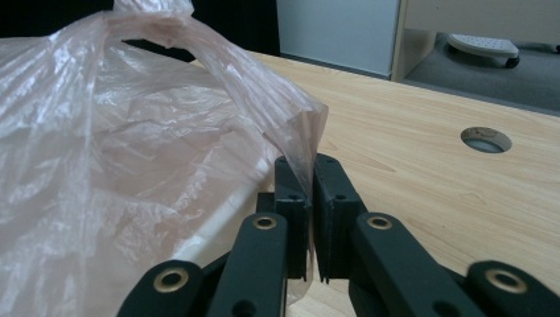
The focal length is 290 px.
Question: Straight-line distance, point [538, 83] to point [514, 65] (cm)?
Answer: 20.2 centimetres

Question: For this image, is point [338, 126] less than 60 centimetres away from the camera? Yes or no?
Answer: Yes

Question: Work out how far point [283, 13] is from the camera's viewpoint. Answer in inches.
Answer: 66.8 inches

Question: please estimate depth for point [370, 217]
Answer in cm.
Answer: 7.0 centimetres

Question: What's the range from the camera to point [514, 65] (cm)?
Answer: 158.4 centimetres

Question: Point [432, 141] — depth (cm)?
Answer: 33.7 centimetres

